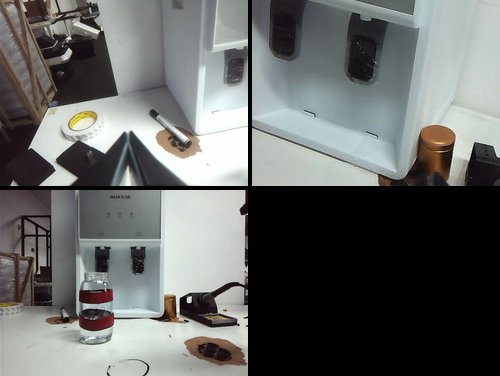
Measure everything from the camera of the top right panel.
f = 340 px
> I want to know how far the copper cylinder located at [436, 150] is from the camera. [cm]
Its depth is about 41 cm.
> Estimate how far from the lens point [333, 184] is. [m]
It's 0.43 m away.
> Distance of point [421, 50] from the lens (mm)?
It's roughly 349 mm from the lens.
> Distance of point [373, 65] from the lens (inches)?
15 in or so.
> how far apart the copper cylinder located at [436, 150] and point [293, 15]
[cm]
roughly 23 cm
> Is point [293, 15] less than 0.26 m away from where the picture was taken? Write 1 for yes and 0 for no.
0
